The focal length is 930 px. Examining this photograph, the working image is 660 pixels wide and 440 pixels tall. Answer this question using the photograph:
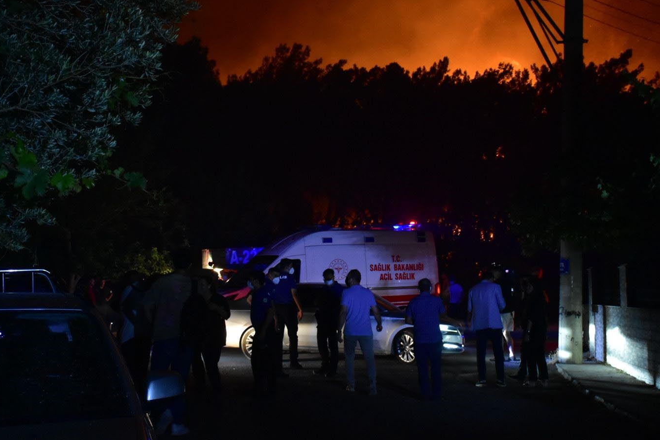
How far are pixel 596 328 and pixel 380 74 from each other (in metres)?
23.6

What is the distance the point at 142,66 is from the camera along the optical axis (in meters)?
6.94

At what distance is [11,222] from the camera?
6.49m

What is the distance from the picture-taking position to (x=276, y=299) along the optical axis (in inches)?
638

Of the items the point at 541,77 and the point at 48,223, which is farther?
the point at 541,77

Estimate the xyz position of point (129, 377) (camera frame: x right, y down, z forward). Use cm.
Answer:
(-108, 85, 505)

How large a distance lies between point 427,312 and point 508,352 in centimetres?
880

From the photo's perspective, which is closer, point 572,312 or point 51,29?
point 51,29

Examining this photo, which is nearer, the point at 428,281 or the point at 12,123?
the point at 12,123

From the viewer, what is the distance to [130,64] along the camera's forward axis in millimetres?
6670

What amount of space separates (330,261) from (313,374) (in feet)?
22.8

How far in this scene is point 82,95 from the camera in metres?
6.67

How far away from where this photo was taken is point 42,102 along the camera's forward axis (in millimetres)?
6123

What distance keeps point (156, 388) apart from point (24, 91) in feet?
7.52

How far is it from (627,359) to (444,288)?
890cm

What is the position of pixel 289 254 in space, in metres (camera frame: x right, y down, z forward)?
(-1.02, 0.85, 23.18)

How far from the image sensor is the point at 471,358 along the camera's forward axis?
65.2 ft

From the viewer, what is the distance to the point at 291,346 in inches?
683

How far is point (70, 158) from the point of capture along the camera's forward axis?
6.36 meters

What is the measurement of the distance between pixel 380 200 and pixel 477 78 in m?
6.68

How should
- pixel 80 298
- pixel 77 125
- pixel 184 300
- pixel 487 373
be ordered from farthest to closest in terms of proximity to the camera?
pixel 487 373, pixel 184 300, pixel 77 125, pixel 80 298

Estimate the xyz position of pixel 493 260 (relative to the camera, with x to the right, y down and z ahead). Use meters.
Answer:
(6.96, 1.73, 39.49)

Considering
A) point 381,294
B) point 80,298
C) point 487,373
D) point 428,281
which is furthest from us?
point 381,294
